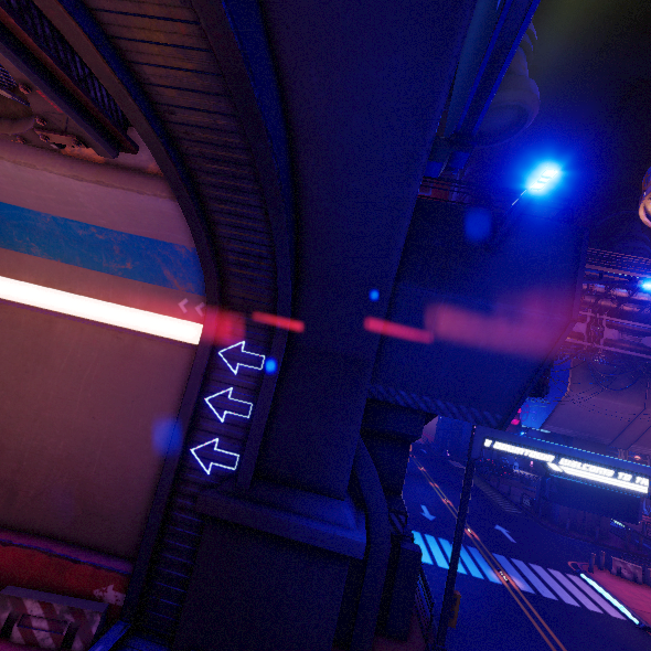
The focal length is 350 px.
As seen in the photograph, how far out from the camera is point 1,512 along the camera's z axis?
34.3ft

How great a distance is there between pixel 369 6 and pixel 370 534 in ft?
39.6

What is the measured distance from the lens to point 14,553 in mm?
9834

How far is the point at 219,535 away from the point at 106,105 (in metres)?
9.92

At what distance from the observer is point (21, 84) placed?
5.14 meters

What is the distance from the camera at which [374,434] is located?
13.3 meters

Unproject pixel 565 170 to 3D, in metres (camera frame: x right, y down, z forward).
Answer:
(53.96, -34.84, 78.60)

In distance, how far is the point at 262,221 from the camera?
8.11 meters

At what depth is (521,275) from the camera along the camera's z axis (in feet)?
32.3

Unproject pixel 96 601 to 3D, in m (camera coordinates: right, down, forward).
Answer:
(-5.77, 6.98, 8.99)

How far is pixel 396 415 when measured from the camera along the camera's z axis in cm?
1295

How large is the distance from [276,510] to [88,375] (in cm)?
714

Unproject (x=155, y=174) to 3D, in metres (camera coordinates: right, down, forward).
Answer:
(-4.09, -3.62, 8.55)

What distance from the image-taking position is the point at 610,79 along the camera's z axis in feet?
197

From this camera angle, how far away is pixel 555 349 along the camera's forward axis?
10062mm

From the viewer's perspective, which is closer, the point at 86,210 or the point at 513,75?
the point at 86,210

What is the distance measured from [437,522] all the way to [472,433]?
16.7 meters

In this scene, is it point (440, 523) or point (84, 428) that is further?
point (440, 523)

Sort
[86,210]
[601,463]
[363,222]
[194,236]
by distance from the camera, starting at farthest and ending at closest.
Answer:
[601,463]
[86,210]
[194,236]
[363,222]

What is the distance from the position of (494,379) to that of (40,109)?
41.1 ft

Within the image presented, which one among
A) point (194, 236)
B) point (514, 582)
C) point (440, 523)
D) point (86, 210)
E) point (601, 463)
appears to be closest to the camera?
point (194, 236)

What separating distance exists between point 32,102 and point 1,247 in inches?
292

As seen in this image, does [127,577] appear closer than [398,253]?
No
